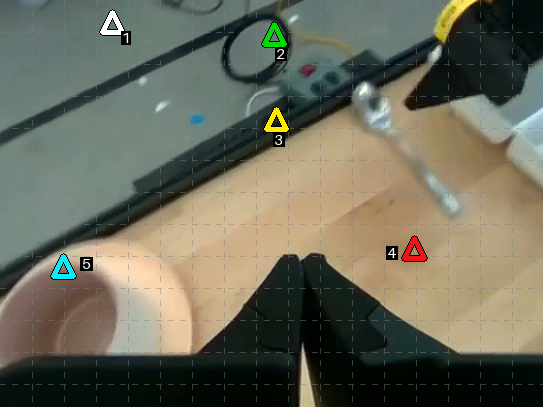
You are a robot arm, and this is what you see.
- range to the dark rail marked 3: 45cm.
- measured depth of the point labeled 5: 31cm.
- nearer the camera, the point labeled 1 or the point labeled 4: The point labeled 4.
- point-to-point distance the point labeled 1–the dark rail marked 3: 182cm.
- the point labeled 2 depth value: 172cm.
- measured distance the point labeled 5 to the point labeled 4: 31cm.
